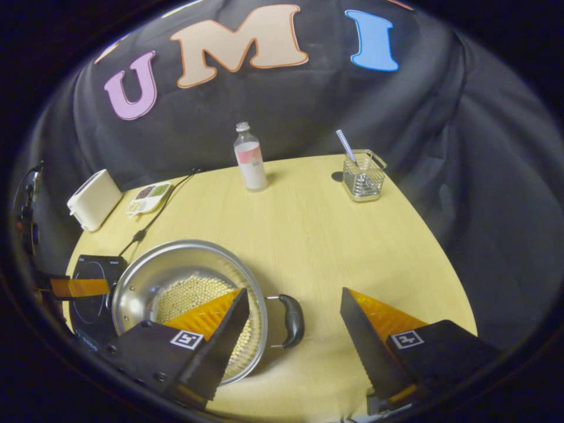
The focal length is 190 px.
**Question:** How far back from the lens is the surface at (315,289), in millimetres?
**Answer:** 264

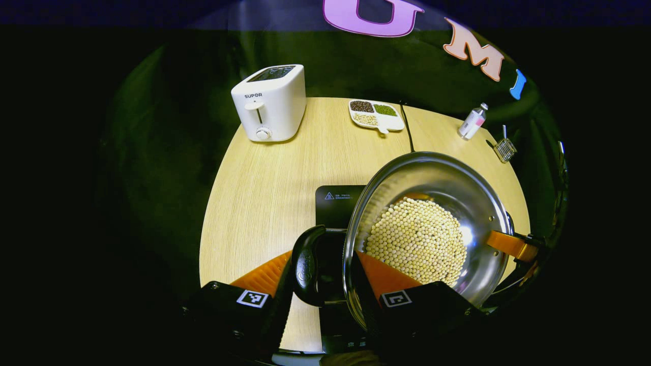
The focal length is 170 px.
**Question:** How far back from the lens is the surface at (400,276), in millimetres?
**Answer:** 86

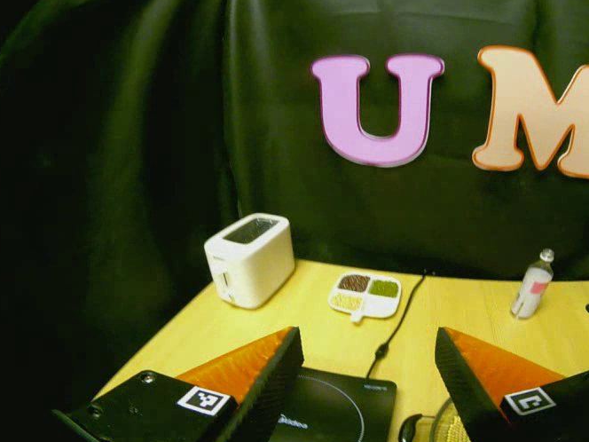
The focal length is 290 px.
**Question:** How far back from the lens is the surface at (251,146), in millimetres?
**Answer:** 784

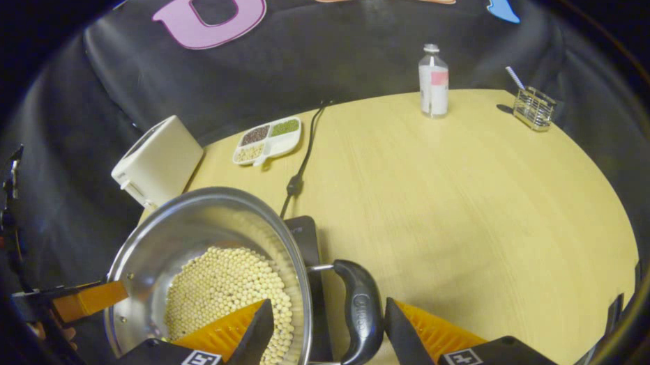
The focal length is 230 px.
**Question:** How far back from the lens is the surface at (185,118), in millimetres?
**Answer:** 576

